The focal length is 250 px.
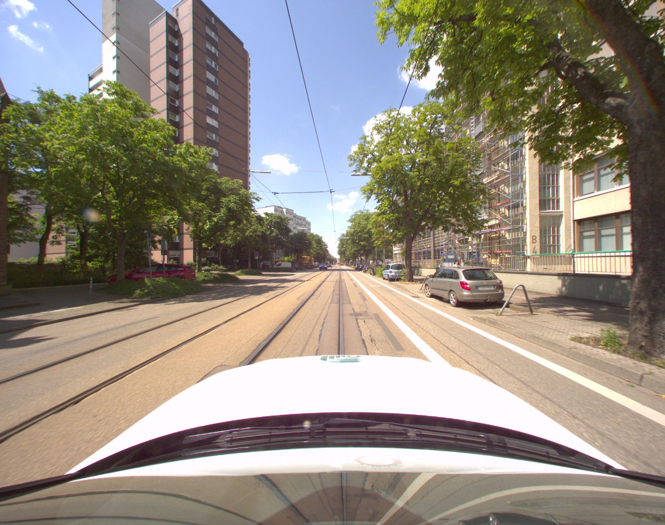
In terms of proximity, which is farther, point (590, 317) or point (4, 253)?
point (4, 253)

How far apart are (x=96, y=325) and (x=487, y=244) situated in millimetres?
28152

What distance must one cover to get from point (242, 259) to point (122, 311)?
3481cm

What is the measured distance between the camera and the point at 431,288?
11414 millimetres

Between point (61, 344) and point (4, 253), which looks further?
point (4, 253)

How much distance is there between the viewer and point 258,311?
800cm

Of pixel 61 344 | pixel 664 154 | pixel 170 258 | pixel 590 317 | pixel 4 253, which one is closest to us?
pixel 664 154

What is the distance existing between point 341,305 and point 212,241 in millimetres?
16554

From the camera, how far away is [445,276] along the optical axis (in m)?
10.4

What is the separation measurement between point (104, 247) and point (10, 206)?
14.4 m

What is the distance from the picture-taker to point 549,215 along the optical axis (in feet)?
63.5

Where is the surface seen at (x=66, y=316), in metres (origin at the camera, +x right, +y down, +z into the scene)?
(-8.50, 1.72, 7.81)

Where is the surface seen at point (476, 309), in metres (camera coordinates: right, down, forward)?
(4.92, 1.67, 8.77)

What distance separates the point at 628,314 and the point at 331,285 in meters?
14.6

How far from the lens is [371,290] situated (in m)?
14.5

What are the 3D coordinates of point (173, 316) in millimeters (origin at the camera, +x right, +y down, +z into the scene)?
(-4820, 1618, 7309)

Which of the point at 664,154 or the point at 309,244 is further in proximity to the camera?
the point at 309,244

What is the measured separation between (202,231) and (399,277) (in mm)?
16334

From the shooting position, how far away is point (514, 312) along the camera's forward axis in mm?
7864

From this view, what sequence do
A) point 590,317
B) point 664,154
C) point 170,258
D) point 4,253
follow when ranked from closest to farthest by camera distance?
point 664,154, point 590,317, point 4,253, point 170,258

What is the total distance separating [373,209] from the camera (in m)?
20.0

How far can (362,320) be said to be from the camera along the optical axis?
6.71 m

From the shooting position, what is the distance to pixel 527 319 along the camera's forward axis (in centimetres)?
655
